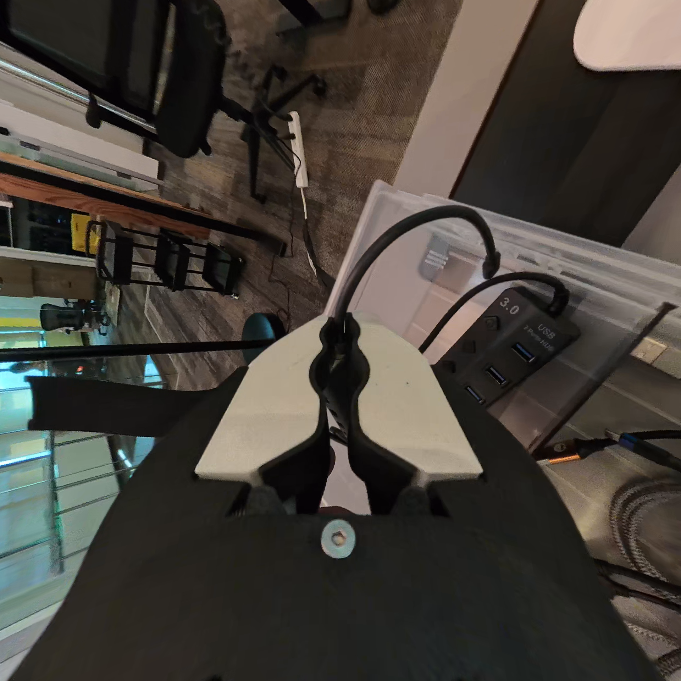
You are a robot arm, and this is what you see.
Input: Between the black hub at (508, 353) and the point at (163, 108), how much farther out is the latter? Report lengths in m.
Output: 1.05 meters
Input: Okay, the point at (630, 223) versus the point at (73, 419): which one's closer to the camera?
Output: The point at (630, 223)
Input: I need the actual distance from the point at (163, 108) to the point at (111, 160), not the on-screen one. Report lengths in m.
Output: 2.10 meters
Input: depth of the point at (44, 316)
Report lengths in m.
Output: 4.66 meters
Input: Determine the distance from the point at (44, 316) to the black hub at (508, 353). Report lengths in m.
Output: 6.67 meters
